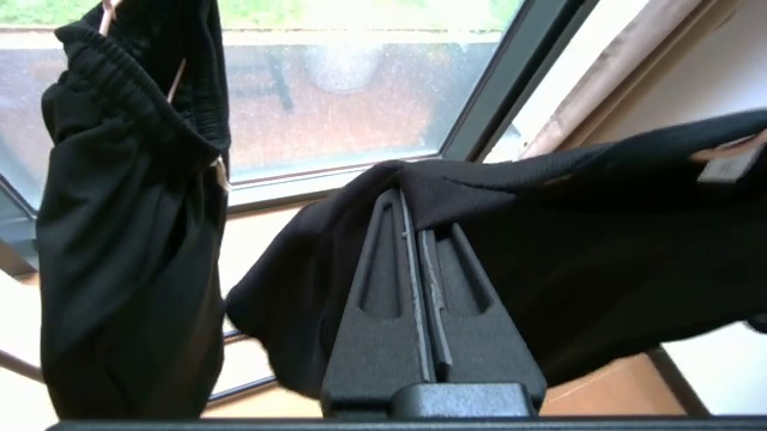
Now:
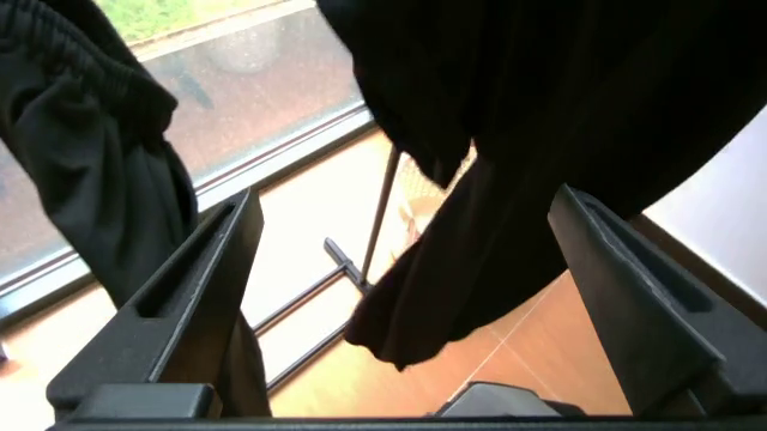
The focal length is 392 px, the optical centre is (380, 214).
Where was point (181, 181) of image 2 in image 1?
[185, 220]
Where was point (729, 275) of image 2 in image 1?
out of view
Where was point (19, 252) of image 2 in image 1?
hidden
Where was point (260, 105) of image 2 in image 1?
[331, 128]
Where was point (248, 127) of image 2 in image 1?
[314, 143]
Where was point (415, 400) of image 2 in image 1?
out of view
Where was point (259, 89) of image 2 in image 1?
[335, 113]
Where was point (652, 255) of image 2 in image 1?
on the gripper
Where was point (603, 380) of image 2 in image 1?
out of view
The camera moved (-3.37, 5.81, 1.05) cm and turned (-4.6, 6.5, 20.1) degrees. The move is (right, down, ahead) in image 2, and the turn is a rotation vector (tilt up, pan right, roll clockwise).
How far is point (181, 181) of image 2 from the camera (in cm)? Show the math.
In image 1: (185, 220)
Lens distortion: small
Without the rotation = (185, 220) rotated by (4.6, -6.5, -20.1) degrees = (138, 267)
Parallax in y = 267 - 181 = 86 px
Pixels from centre = 267 - 214 = 53 px
Depth = (focal length × move down - pixels from centre × move ahead) / parallax = (392 × 5.81 - 53 × 1.05) / 86 = (2277.52 - 55.65) / 86 = 2221.87 / 86 = 25.8 cm
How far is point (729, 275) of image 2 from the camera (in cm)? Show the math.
In image 1: out of view, so can't triangulate
Depth by eye ≈ 137.6 cm
